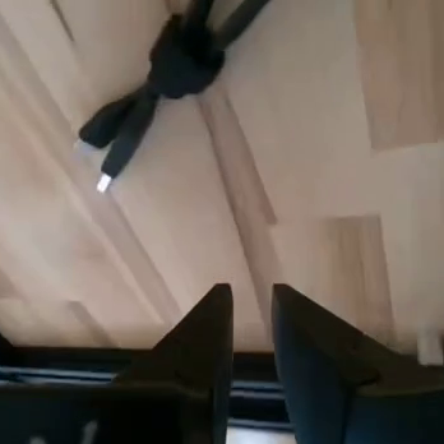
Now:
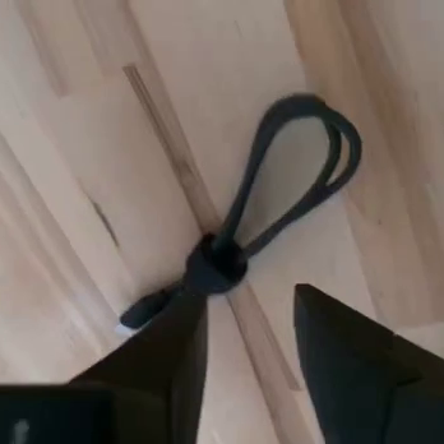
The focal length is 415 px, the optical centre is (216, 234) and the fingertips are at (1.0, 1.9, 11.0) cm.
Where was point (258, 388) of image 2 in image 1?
[233, 225]
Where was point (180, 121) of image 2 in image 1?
out of view
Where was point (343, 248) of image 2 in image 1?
[341, 38]
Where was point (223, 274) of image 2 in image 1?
[196, 62]
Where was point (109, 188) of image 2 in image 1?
out of view
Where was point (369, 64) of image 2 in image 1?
out of view
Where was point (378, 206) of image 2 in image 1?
out of view
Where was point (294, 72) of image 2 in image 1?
out of view
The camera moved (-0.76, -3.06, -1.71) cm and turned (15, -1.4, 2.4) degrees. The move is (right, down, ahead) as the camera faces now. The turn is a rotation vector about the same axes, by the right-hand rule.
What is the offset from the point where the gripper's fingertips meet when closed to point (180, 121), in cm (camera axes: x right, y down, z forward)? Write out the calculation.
Match in image 1: out of view, so can't triangulate
Depth: about 13.6 cm
Right of the camera = (x - centre x) * depth / focal length = (180 - 216) * 13.6 / 415 = -1.2 cm
Down from the camera = (y - centre y) * depth / focal length = (121 - 234) * 13.6 / 415 = -3.7 cm
From the fingertips = (right, down, depth) - fingertips = (-1.2, -3.7, 13.6) - (1.0, 1.9, 11.0) = (-2.2, -5.6, 2.6) cm
Would the fingertips close on that exact spot? no
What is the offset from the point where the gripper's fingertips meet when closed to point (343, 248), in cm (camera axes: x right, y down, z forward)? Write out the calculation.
Match in image 1: (341, 38)
Lens distortion: small
Without the rotation = (341, 38) rotated by (-15, 1.4, -2.4) degrees = (336, 153)
Parallax in y = 153 - 248 = -95 px
Pixels from centre = 153 - 234 = -81 px
Depth = (focal length * move down - pixels from centre * move ahead) / parallax = (415 * (-3.06) - (-81) * (-1.71)) / (-95) = (-1269.9 - 138.51) / (-95) = -1408.41 / (-95) = 14.8 cm
Right of the camera = (x - centre x) * depth / focal length = (343 - 216) * 14.8 / 415 = 4.5 cm
Down from the camera = (y - centre y) * depth / focal length = (248 - 234) * 14.8 / 415 = 0.5 cm
From the fingertips = (right, down, depth) - fingertips = (4.5, 0.5, 14.8) - (1.0, 1.9, 11.0) = (3.5, -1.4, 3.8) cm
Would the fingertips close on that exact spot? no
